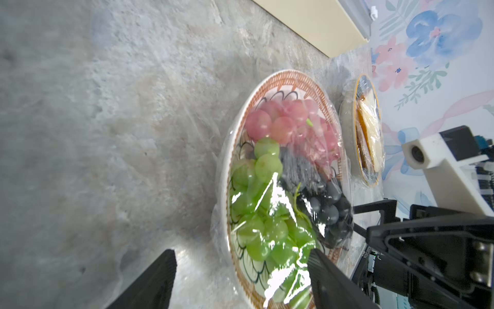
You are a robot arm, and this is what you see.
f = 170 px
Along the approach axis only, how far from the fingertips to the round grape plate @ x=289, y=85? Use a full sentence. Only counting the approach direction, the round grape plate is forward of the fingertip plane by 101 millimetres.
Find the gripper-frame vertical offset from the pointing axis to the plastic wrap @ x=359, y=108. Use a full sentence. In gripper coordinates, the vertical correction needed to align with the plastic wrap @ x=359, y=108 is 26 millimetres up.
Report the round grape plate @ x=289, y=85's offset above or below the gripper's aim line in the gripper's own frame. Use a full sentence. The up/down offset of the round grape plate @ x=289, y=85 from the tool axis, in gripper coordinates, is 72 millimetres up.
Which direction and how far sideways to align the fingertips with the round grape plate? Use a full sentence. The sideways correction needed to align the end effector with the round grape plate is 40 millimetres to the right.
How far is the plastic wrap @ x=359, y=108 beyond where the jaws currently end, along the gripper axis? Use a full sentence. The forward offset of the plastic wrap @ x=359, y=108 from the gripper's fingertips along the gripper's pointing direction is 225 millimetres.
